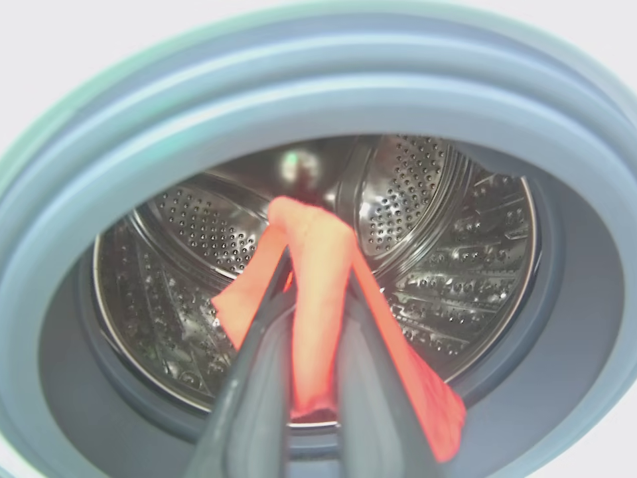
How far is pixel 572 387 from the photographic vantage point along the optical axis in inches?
8.44

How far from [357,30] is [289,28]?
0.019 metres

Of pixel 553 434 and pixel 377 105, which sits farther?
pixel 553 434

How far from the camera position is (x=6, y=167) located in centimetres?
10.2

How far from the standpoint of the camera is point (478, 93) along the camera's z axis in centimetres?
9.7

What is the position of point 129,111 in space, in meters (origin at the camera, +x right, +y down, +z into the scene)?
(-0.056, -0.038, 0.095)

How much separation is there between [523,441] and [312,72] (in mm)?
289

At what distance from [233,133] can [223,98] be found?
0.011m

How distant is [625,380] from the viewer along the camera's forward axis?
7.16 inches

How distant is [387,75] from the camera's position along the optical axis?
0.094 metres

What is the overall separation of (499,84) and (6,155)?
0.514 feet

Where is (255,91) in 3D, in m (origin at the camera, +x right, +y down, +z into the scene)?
(-0.019, -0.044, 0.096)

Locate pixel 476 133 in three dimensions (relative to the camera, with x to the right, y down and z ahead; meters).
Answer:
(0.050, -0.034, 0.103)

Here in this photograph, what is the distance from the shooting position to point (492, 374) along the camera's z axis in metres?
0.277

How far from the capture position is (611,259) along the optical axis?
170mm

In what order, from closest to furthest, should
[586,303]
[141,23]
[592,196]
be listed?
[141,23] < [592,196] < [586,303]

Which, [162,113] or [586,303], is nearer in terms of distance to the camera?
[162,113]

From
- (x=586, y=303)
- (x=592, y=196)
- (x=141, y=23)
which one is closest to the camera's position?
(x=141, y=23)

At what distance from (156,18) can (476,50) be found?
89 millimetres

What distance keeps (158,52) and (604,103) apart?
13.8 cm

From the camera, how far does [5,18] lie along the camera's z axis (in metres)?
0.082

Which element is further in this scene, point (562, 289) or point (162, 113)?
point (562, 289)

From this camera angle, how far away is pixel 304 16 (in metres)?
0.088
